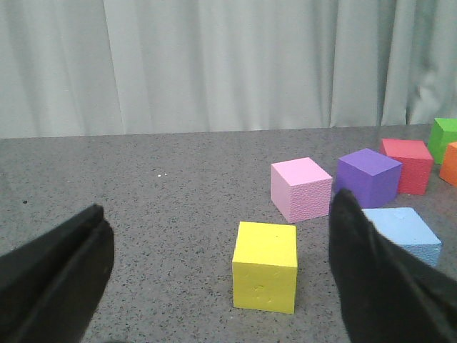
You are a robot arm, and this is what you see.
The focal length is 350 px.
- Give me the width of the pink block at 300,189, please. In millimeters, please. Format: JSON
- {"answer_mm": 86}
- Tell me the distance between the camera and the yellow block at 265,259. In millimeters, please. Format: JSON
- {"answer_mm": 327}
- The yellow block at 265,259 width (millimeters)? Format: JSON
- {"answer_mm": 59}
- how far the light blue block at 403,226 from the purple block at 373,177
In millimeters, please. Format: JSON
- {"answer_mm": 104}
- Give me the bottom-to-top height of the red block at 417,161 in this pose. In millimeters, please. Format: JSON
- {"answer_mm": 61}
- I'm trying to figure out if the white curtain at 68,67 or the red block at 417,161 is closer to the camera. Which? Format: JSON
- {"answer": "red block"}
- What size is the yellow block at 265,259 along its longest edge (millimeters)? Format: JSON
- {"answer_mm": 84}
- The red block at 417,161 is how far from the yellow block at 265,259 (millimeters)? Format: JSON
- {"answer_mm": 301}
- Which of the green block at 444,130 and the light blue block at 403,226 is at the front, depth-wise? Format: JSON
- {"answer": "light blue block"}
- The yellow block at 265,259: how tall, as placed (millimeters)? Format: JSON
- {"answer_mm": 62}
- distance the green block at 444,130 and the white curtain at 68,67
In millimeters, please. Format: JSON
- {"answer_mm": 694}
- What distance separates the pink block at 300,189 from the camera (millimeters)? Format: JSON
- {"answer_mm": 450}
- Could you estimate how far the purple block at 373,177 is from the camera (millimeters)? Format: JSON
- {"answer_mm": 461}
